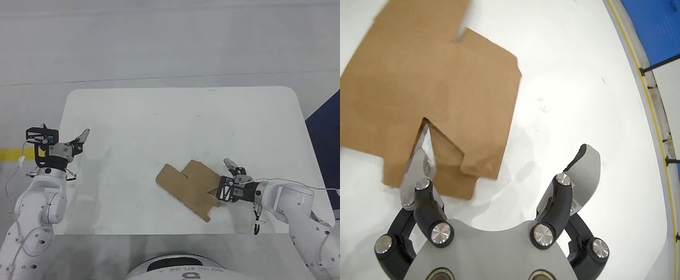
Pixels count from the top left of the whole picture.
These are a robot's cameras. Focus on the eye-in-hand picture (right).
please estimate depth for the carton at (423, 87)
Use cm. 12 cm
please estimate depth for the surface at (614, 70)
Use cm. 30 cm
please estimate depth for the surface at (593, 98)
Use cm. 25 cm
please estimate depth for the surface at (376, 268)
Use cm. 9 cm
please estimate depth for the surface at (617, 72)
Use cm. 31 cm
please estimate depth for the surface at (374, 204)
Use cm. 10 cm
